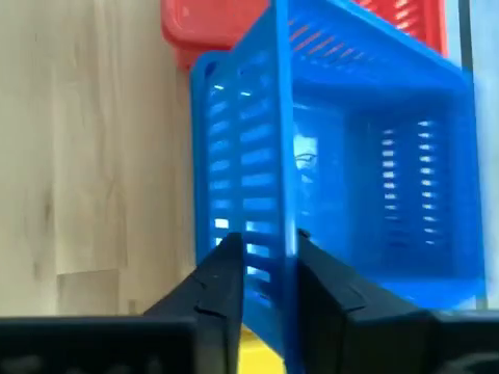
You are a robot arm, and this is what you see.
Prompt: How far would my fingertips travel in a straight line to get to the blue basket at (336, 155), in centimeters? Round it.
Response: 14

